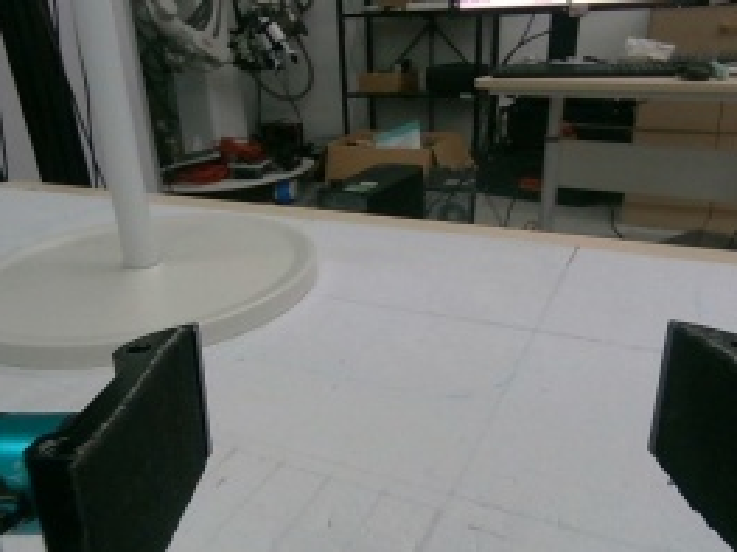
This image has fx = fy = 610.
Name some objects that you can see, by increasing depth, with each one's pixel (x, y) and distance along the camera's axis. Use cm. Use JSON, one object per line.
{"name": "black keyboard", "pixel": [542, 68], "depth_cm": 155.9}
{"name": "cardboard box", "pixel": [351, 155], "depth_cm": 268.3}
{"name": "cardboard box", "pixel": [368, 82], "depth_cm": 307.9}

